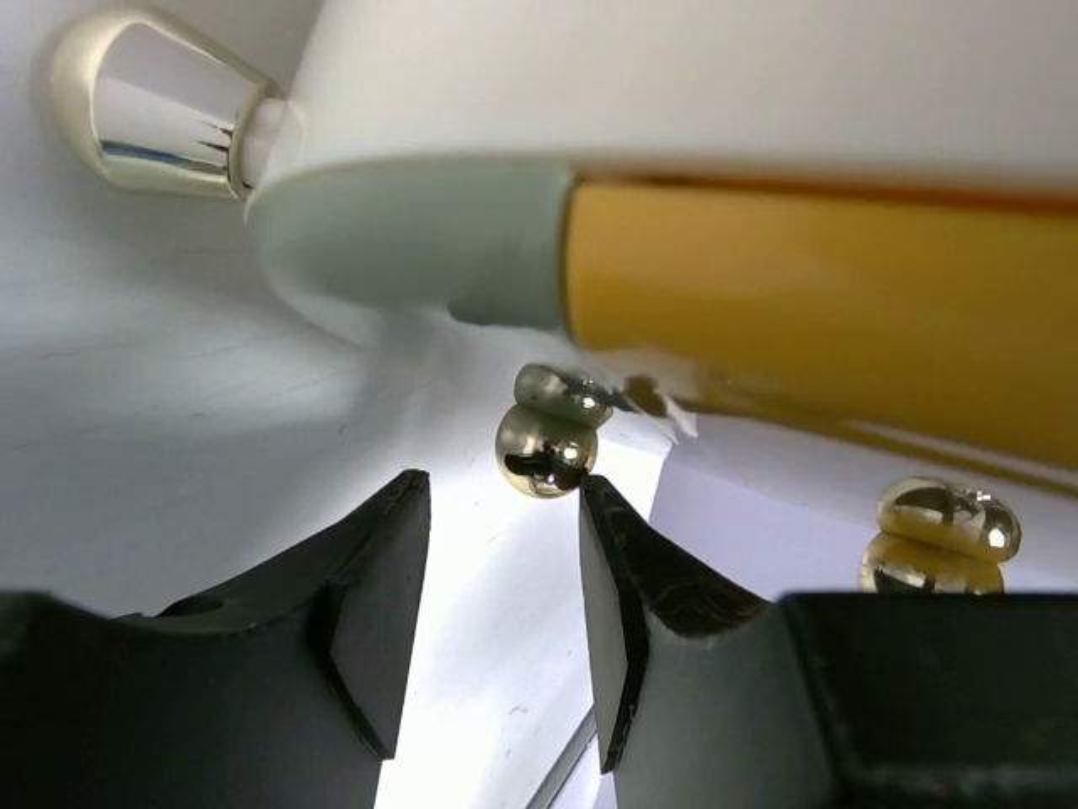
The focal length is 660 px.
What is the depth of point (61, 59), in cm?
9.3
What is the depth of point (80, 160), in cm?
10.0
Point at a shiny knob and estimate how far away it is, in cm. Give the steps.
Pixel: (544, 454)
Opposite edges: (495, 440), (590, 471)
Apparent span = sqrt((590 - 495)**2 + (471 - 440)**2) = 100 px
True span ~ 2.1 cm
Distance from the camera = focal length * true span / apparent span = 660 * 2.1 / 100 = 13.9 cm
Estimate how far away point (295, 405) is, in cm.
15.7
